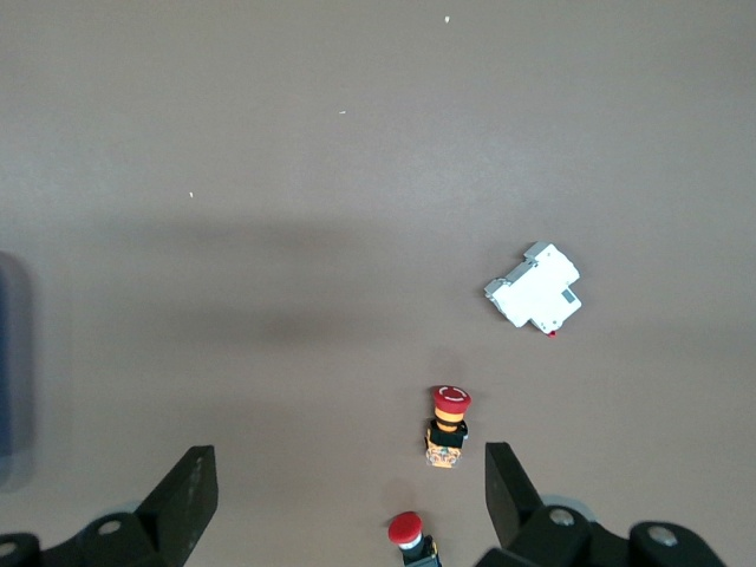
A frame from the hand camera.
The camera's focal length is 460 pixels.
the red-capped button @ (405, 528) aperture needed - 0.038 m
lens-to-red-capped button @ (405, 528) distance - 0.483 m
